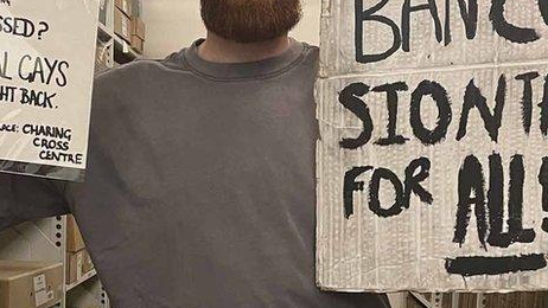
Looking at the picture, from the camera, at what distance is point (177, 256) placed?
1045mm

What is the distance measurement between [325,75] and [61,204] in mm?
473

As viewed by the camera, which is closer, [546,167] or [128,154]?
[546,167]

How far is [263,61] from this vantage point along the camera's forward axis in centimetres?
111

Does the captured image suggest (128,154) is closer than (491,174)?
No

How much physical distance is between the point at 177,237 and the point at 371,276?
0.95 ft

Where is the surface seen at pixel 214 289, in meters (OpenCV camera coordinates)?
(-0.08, 0.18, 1.03)

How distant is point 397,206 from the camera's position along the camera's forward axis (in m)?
0.88

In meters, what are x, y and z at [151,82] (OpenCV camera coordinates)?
(-0.17, -0.10, 1.11)

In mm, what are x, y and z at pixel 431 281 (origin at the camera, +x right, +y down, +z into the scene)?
(175, 142, 871)

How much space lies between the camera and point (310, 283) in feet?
3.39

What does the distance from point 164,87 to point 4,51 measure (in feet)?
0.83

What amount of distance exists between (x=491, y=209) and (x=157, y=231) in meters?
0.44

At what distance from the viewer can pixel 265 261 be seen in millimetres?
1027

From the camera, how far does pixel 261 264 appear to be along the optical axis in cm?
103

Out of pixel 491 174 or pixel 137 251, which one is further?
pixel 137 251

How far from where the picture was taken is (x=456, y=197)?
87cm

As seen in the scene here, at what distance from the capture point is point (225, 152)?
3.44ft

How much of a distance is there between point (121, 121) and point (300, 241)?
301 mm

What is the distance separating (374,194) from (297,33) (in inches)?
111

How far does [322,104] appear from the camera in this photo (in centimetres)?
90
